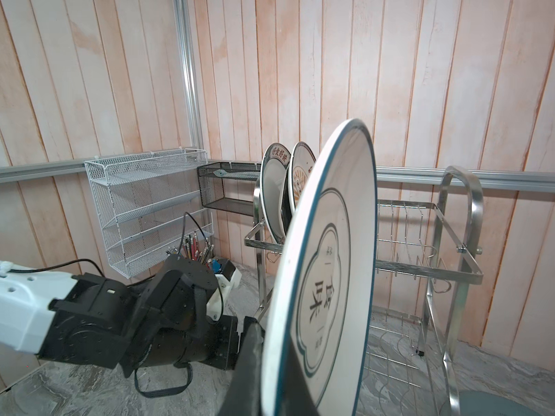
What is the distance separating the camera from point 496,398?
1.487 ft

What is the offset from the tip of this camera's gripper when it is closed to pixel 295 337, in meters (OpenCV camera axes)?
(0.014, 0.005, 0.011)

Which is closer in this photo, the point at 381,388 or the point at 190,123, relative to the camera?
the point at 381,388

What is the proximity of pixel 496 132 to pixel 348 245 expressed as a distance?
1.788 feet

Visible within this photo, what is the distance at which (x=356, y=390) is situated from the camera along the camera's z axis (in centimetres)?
17.6

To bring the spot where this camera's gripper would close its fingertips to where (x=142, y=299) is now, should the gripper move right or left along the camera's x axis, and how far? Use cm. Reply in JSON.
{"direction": "left", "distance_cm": 15.5}

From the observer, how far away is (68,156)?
58.6cm

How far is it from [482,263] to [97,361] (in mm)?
733

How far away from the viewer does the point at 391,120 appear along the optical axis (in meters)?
0.582

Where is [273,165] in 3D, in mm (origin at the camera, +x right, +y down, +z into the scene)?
(-9, -70, 408)

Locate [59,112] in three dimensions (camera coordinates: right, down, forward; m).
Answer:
(-0.557, -0.230, 0.561)

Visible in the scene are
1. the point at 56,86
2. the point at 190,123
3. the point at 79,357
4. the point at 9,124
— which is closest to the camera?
the point at 79,357

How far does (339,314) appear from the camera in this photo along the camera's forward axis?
0.157m

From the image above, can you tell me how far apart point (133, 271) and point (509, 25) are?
0.987 m

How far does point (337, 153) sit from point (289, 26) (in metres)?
0.721

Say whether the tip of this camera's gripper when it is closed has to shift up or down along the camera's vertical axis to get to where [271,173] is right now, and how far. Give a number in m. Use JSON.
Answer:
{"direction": "up", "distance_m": 0.105}

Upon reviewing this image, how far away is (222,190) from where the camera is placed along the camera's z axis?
898mm

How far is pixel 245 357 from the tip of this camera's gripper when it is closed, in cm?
2.8

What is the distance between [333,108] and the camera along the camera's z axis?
2.115ft

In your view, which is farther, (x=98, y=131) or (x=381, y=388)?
(x=98, y=131)

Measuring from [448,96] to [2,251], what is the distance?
1050 millimetres

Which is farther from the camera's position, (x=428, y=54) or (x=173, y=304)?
(x=428, y=54)

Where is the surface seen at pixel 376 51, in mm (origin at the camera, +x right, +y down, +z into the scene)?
(234, -351, 563)

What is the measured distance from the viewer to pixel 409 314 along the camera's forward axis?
66.4cm

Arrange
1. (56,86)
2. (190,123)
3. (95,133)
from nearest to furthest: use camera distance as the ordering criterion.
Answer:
(56,86) → (95,133) → (190,123)

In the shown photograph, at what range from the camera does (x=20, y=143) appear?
0.509 m

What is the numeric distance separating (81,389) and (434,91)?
979 mm
